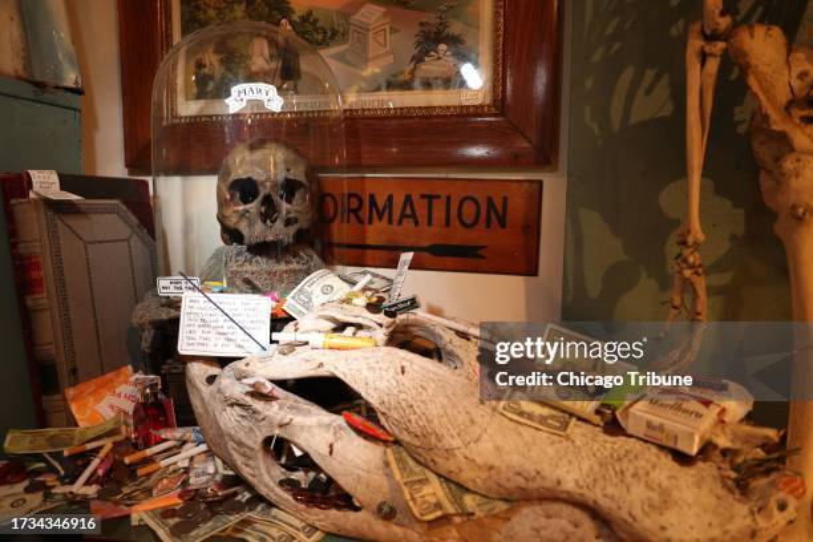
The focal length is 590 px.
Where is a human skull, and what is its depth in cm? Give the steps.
Pixel: (263, 194)
Edges: (255, 243), (271, 141)
Span in the image = sqrt((271 - 255)^2 + (243 - 141)^2) = 103 px
Actual span: about 15.2 cm
Distance from the camera = focal length * actual span / span in the image = 590 * 15.2 / 103 = 87.1 cm
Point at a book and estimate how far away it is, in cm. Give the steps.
Pixel: (79, 288)
Edges: (71, 424), (84, 201)
Span in the image = sqrt((84 - 71)^2 + (424 - 201)^2) = 223 px
Actual span: about 33.2 cm
Distance from the camera = focal length * actual span / span in the image = 590 * 33.2 / 223 = 87.8 cm
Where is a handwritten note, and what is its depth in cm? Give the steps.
Pixel: (221, 327)
Edges: (181, 328), (270, 320)
Span in the image = sqrt((270 - 181)^2 + (328 - 320)^2) = 89 px
Actual span: about 11.5 cm
Distance from the camera = focal length * actual span / span in the image = 590 * 11.5 / 89 = 76.2 cm
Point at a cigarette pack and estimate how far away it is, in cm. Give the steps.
Pixel: (671, 420)
Edges: (618, 416), (715, 424)
Span in the image = sqrt((715 - 618)^2 + (424 - 416)^2) = 97 px
Actual span: about 9.0 cm
Distance from the camera = focal length * actual span / span in the image = 590 * 9.0 / 97 = 54.7 cm
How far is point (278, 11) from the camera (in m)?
1.01
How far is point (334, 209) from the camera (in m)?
1.02
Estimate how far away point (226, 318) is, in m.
0.77
